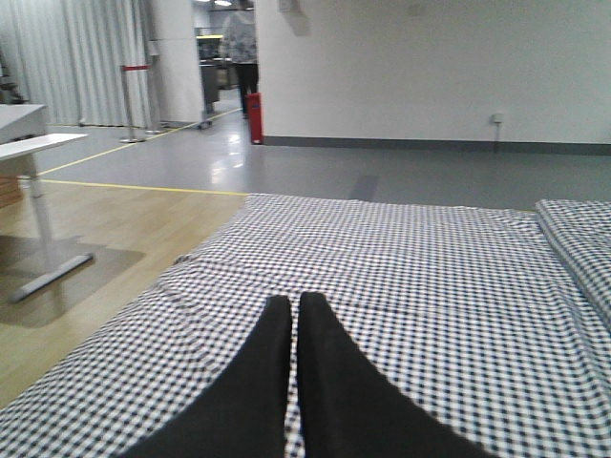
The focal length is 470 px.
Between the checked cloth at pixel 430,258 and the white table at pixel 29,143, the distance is 1.92 m.
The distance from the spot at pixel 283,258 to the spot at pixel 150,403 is 0.57 m.
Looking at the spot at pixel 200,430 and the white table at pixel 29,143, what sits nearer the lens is the spot at pixel 200,430.
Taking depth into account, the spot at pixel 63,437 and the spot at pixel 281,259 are 0.67 m apart.
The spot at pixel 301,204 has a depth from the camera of 1.71 m.
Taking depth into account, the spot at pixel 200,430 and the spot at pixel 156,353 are 0.90 m apart.
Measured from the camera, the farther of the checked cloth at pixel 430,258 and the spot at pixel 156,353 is the checked cloth at pixel 430,258.
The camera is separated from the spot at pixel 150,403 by 0.77 m.
